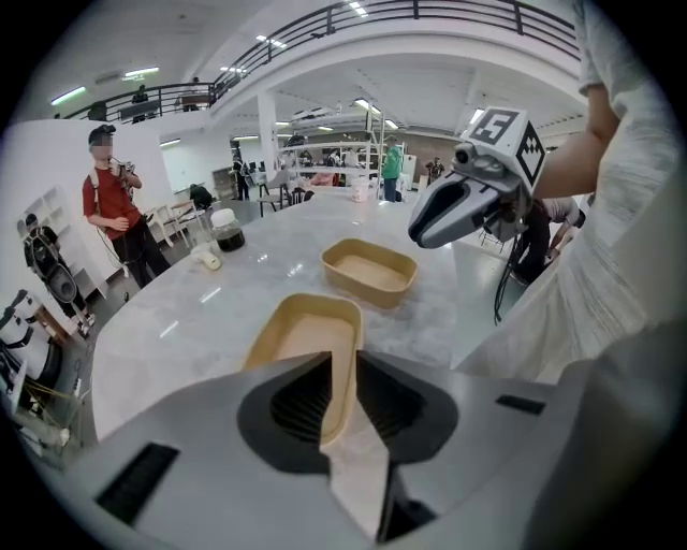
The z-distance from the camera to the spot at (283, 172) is 2350 millimetres.
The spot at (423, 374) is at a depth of 67 millimetres.
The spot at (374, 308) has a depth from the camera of 261 millimetres.
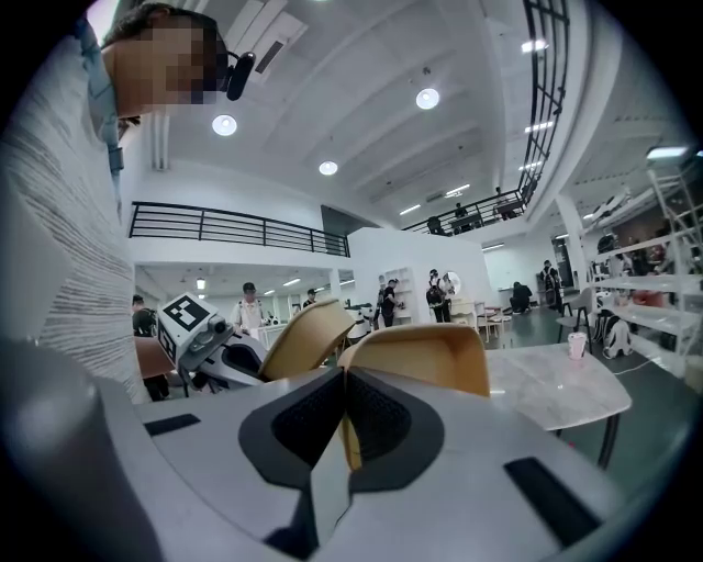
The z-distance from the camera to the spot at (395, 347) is 142 millimetres.
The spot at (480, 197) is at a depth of 4827 millimetres.
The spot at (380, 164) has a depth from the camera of 4770 millimetres.
